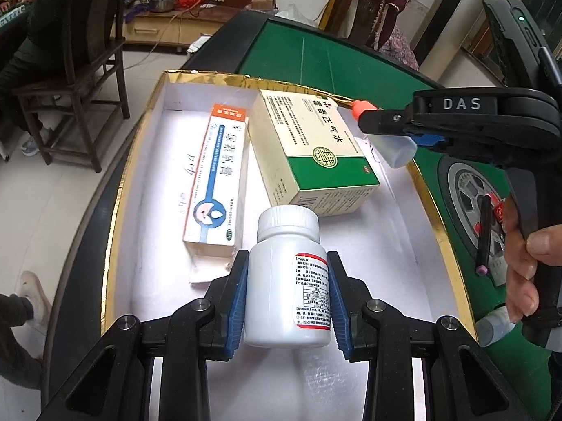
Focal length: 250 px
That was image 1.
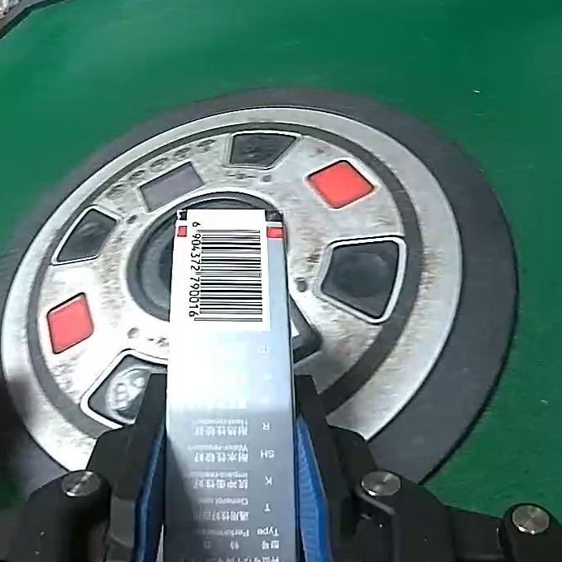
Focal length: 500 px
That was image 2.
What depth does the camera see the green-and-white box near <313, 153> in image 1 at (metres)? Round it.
It's 0.17 metres away.

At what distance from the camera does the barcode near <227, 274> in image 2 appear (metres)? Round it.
Somewhere near 0.12 metres.

